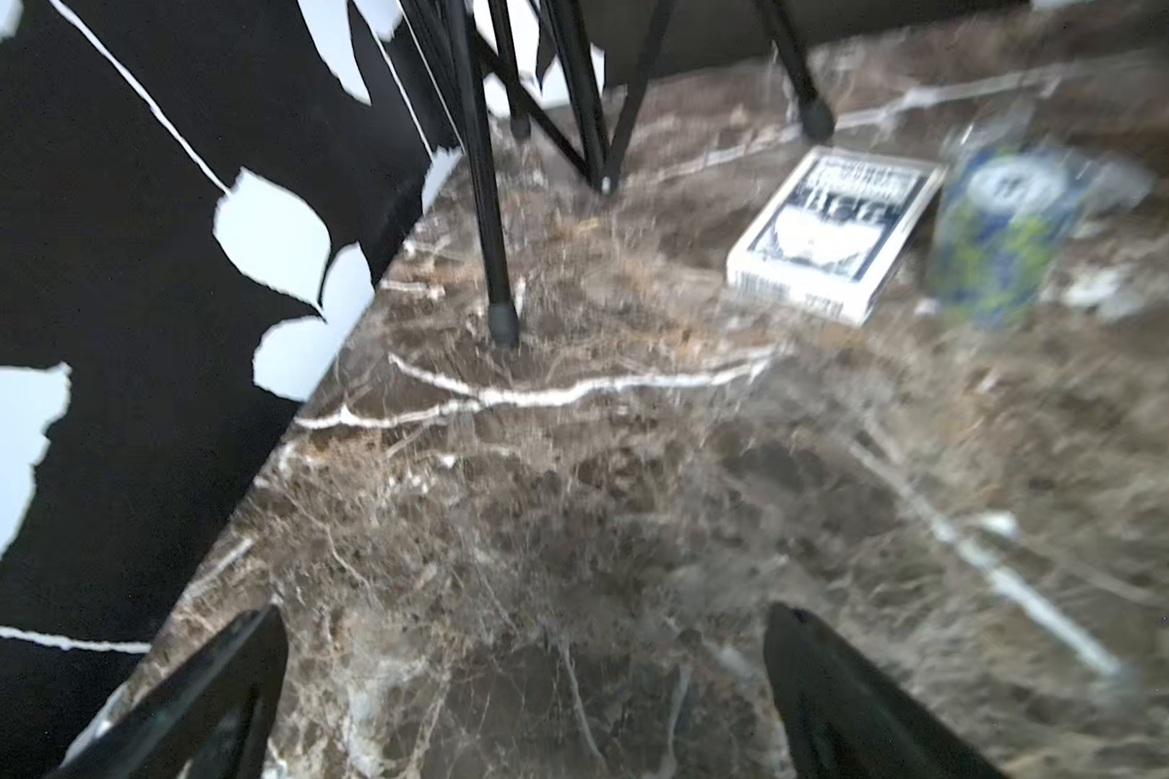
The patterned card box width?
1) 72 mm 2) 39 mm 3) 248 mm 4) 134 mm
1)

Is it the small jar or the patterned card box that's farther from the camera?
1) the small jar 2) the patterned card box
2)

